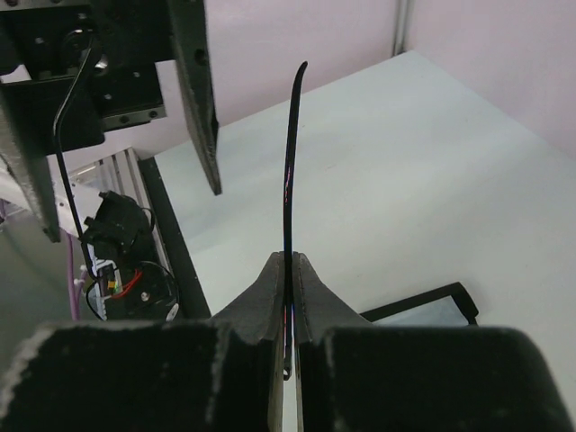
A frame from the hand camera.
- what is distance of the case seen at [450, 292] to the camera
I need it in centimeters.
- Looks like 49.4 cm.
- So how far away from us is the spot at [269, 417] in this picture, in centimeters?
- About 6.9 cm.
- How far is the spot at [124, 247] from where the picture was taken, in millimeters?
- 528 mm or so.
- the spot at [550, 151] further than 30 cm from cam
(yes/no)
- yes
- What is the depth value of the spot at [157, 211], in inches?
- Somewhere near 27.6 in.
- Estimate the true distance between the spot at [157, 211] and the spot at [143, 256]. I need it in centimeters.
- Best guess: 13.6 cm.
